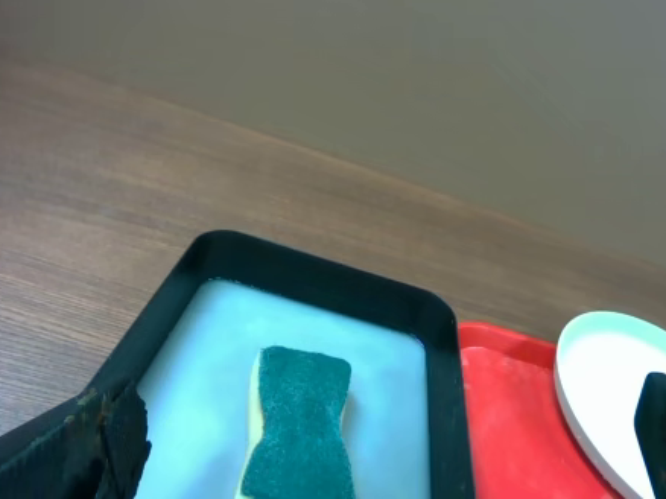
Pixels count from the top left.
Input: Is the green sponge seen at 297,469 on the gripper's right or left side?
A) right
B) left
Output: B)
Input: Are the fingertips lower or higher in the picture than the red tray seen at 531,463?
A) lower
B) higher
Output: B)
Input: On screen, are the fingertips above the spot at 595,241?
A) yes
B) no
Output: B)
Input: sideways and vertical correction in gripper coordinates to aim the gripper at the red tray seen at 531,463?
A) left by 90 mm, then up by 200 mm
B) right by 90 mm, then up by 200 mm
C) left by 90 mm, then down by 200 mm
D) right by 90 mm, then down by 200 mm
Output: D)
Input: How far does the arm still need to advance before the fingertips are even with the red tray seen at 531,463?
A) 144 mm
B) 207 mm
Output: A)
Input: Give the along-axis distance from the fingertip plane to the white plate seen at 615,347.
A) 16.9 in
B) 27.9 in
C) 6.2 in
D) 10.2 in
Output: D)
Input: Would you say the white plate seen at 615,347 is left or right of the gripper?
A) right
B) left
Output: A)
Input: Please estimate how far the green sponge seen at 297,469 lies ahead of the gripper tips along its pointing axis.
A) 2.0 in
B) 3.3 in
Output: B)
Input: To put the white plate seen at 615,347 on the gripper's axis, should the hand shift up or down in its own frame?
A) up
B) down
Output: B)
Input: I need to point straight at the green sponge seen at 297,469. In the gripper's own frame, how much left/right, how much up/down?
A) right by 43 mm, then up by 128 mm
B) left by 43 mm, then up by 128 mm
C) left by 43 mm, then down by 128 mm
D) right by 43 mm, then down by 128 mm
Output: C)
